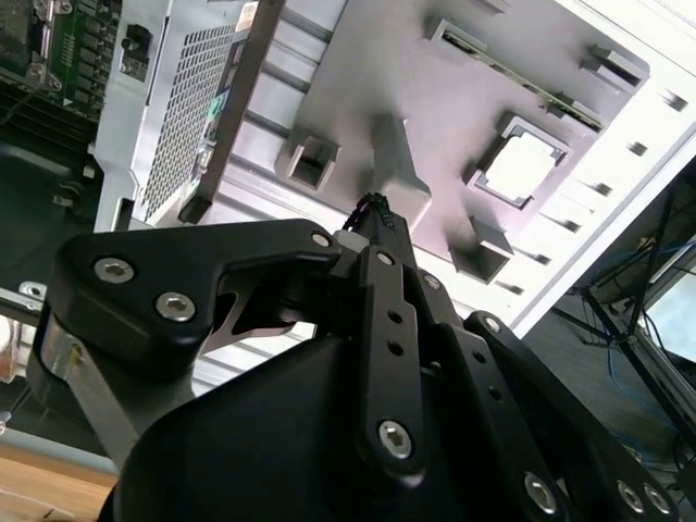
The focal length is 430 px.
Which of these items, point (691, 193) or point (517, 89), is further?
point (691, 193)

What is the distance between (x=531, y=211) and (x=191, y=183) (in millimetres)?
282

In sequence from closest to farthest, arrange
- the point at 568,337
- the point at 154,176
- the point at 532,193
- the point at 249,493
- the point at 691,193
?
the point at 249,493 → the point at 154,176 → the point at 532,193 → the point at 691,193 → the point at 568,337

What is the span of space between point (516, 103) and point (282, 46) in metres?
0.181

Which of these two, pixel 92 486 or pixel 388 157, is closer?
pixel 388 157

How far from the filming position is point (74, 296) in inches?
2.83

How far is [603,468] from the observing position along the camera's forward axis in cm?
8.4

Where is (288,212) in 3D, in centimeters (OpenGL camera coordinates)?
(-5.2, 4.0, -38.8)

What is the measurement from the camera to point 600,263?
53.82 inches

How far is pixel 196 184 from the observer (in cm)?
34.4

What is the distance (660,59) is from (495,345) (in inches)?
12.56

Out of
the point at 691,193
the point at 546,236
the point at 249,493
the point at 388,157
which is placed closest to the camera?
the point at 249,493

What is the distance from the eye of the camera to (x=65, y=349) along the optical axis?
79mm

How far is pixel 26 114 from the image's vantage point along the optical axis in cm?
32.7

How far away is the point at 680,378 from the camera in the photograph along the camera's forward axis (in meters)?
1.141

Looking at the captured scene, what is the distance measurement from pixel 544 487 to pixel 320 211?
0.332 meters

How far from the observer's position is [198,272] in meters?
0.086

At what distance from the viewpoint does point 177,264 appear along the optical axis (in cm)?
8.6

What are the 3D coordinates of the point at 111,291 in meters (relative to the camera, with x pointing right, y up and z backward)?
(-0.040, -0.006, -0.073)

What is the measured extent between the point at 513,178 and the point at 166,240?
1.011 feet

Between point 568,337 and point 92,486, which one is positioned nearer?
point 92,486

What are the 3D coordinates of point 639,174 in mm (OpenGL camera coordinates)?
(246, 70, -357)

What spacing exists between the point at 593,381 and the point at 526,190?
5.202 feet
